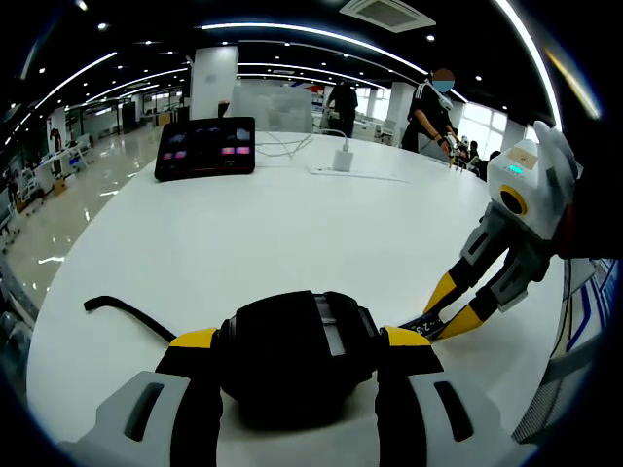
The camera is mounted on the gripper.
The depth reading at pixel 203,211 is 11.3 in.
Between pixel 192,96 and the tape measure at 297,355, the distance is 194.5 in.
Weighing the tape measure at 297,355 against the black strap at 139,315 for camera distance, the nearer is the tape measure.
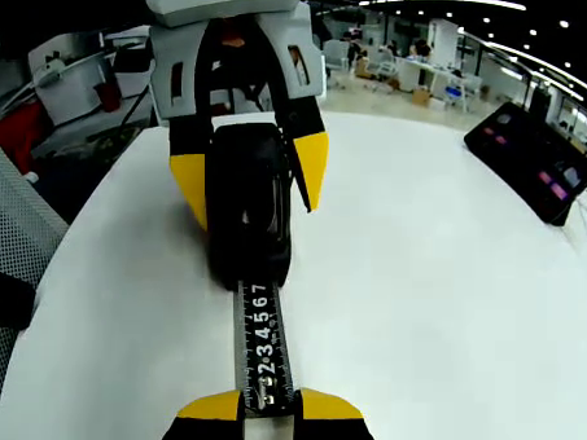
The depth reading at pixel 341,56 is 151.9 in.
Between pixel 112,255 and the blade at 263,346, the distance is 6.1 in.
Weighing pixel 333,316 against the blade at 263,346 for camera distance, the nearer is the blade at 263,346.
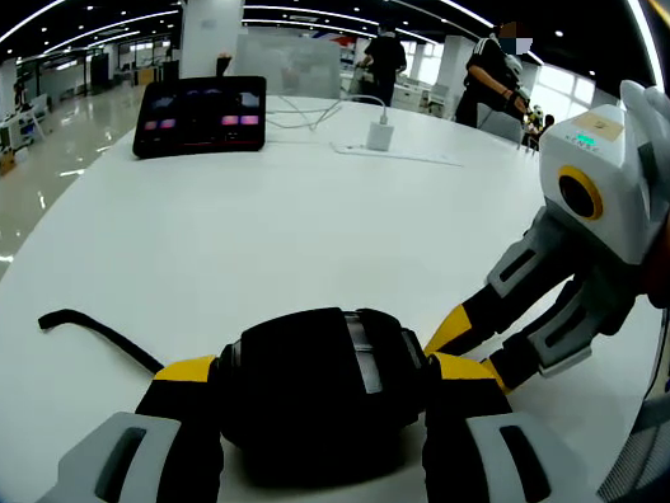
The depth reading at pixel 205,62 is 125.2 in.
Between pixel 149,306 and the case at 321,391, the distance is 6.4 in.
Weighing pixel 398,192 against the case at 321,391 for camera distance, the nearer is the case at 321,391.
